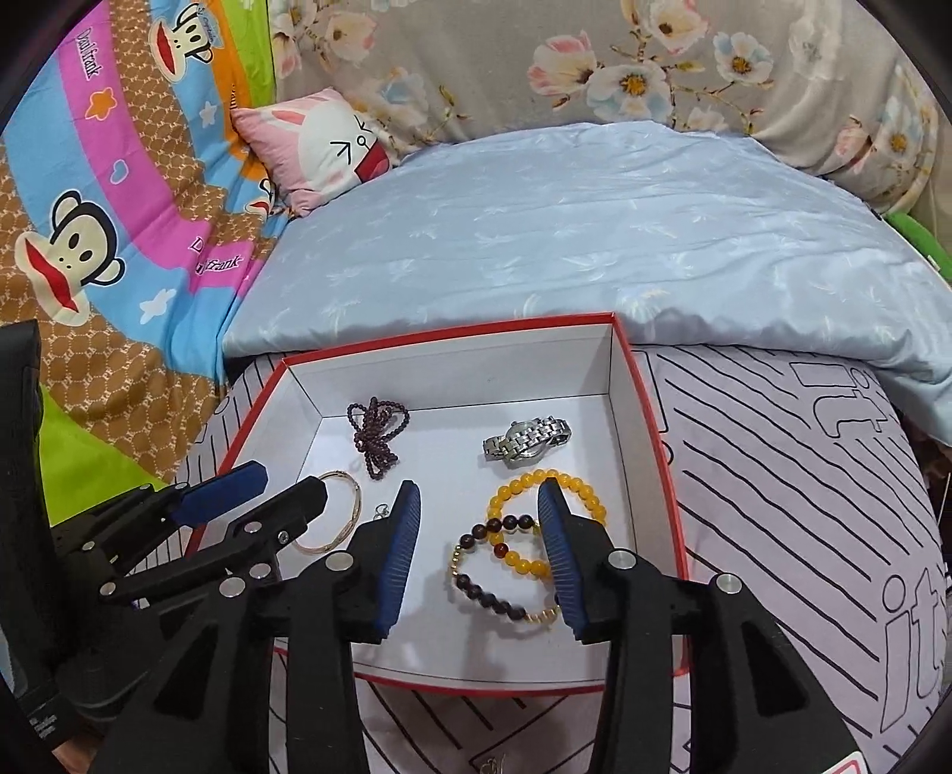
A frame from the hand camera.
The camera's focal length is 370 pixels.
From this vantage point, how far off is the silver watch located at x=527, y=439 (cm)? It's 21.0 cm away.
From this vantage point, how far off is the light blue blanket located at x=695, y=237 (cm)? It's 30.3 cm away.
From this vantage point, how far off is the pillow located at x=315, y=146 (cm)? It's 63.1 cm away.
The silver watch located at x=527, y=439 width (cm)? It measures about 2.3 cm.
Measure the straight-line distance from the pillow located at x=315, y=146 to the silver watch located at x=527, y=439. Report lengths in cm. They're about 83.2 cm apart.
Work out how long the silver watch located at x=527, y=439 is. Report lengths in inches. I make the silver watch located at x=527, y=439 about 2.1 in.
